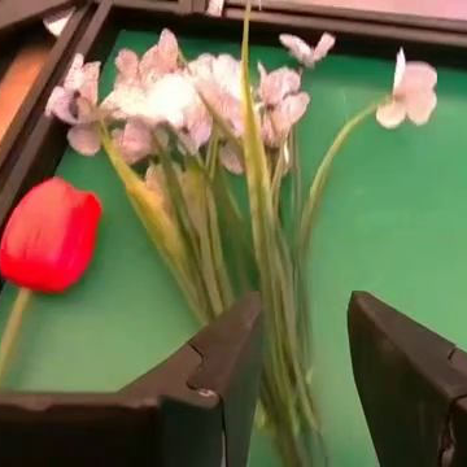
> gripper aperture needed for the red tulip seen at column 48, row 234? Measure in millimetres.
roughly 36 millimetres
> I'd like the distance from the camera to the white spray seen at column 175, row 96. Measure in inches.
Around 8.2 inches.
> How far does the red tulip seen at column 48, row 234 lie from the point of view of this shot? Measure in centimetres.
Approximately 17.4 centimetres.
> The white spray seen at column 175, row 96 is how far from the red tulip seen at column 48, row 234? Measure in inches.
~3.5 inches
